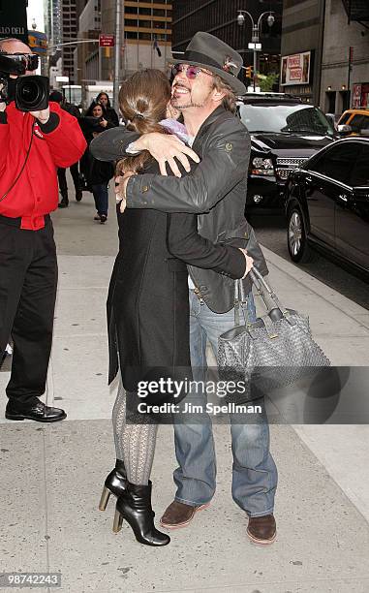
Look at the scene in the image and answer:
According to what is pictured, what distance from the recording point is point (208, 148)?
281 centimetres

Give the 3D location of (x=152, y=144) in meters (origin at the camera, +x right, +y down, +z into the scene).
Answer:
(-0.11, -0.53, 2.62)

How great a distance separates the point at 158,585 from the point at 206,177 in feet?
5.13

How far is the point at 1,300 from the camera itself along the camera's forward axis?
13.0 ft

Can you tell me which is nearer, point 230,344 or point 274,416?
point 230,344

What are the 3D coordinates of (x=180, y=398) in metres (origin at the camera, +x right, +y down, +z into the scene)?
(-0.02, 0.41, 3.00)

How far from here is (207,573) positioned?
297cm

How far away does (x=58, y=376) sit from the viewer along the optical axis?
5.05 metres

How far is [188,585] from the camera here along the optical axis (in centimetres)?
288

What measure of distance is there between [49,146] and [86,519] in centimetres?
188

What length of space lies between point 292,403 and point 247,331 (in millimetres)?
1929

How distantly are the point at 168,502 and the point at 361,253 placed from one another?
453 centimetres

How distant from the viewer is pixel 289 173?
10.3 m

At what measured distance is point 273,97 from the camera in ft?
45.4

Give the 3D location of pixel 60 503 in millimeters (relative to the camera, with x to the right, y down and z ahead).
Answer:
(-573, 956, 3459)

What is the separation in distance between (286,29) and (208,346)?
64.5m

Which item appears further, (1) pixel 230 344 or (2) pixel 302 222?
(2) pixel 302 222

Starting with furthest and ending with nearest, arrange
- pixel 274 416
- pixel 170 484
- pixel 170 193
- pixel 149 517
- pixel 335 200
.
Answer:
pixel 335 200 > pixel 274 416 > pixel 170 484 > pixel 149 517 > pixel 170 193

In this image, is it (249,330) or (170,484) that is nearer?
(249,330)

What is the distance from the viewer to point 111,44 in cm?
5134

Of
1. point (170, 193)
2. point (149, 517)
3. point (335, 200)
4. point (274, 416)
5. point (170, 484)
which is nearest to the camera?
point (170, 193)

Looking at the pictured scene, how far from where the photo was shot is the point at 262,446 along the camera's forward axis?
10.2ft

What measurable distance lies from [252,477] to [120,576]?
67 centimetres
